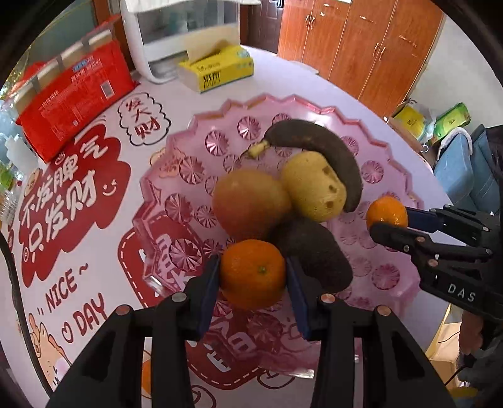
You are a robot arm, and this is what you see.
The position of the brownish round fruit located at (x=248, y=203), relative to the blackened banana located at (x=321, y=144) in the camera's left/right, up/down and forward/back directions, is 7.8 centimeters left, 6.8 centimeters down and 4.8 centimeters back.
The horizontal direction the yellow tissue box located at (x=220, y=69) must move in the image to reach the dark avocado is right.
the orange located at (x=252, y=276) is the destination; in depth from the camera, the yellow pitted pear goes closer
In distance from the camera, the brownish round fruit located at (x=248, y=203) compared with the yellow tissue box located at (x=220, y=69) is closer.
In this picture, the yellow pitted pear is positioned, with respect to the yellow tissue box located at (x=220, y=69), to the right.
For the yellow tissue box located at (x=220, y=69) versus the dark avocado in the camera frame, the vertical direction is up.
